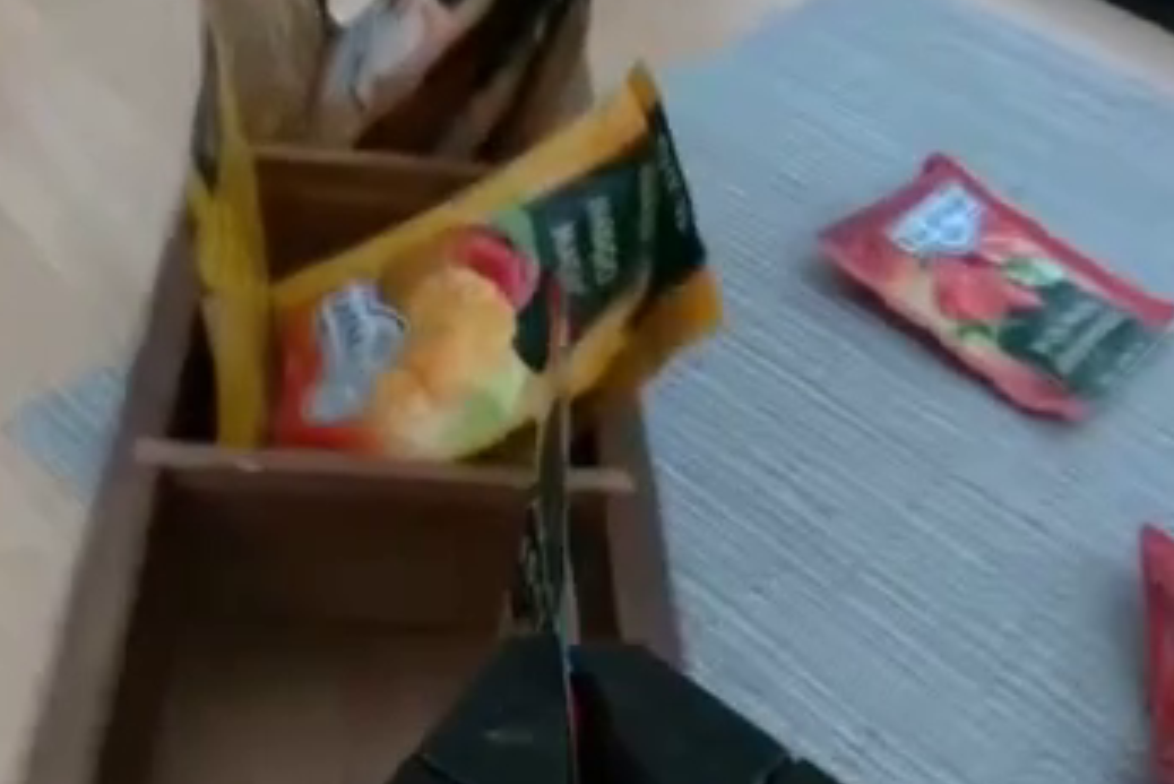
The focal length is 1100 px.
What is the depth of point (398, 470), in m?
0.16
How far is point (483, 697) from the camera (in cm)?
8.7
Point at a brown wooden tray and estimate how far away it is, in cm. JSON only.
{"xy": [283, 622], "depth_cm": 19.3}
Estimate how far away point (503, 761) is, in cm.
7.5
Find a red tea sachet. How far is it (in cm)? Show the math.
Location: (1050, 327)
Edges: (869, 207), (1128, 375)
Size in pixels = sqrt((1128 - 869)**2 + (375 - 207)**2) = 309 px
Actual size ~ 7.4 cm
Distance = focal length * actual size / size in pixels = 1100 * 7.4 / 309 = 26.3 cm
